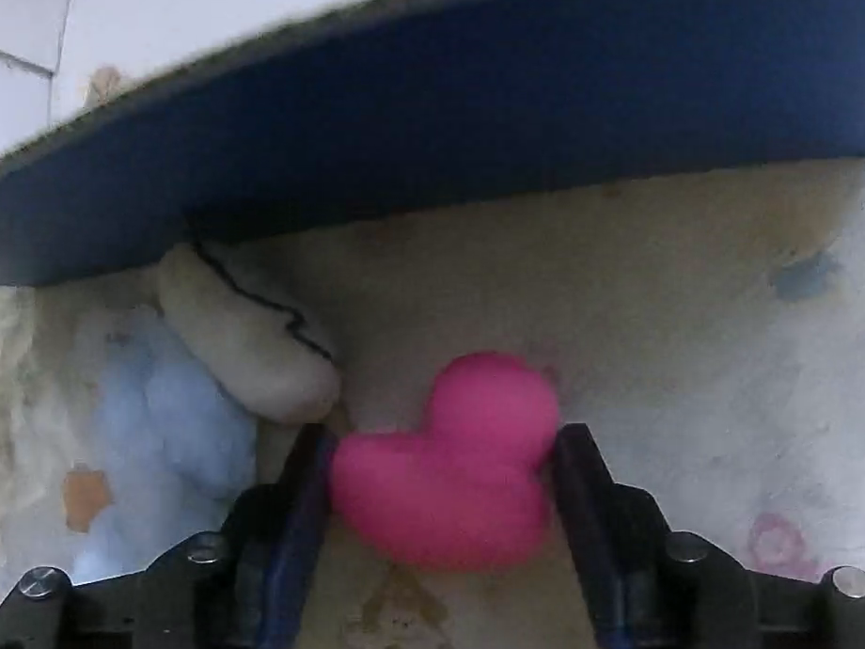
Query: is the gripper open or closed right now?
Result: It's closed around the pink object, with a finger on each side of it.
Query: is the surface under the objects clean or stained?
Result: It's stained, with brownish, bluish and pinkish marks.
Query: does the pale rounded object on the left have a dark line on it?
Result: Yes, a thin dark line runs along it.
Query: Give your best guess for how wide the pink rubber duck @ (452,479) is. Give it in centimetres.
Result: 4.1 centimeters
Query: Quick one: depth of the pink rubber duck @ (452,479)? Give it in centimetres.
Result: 10.6 centimeters
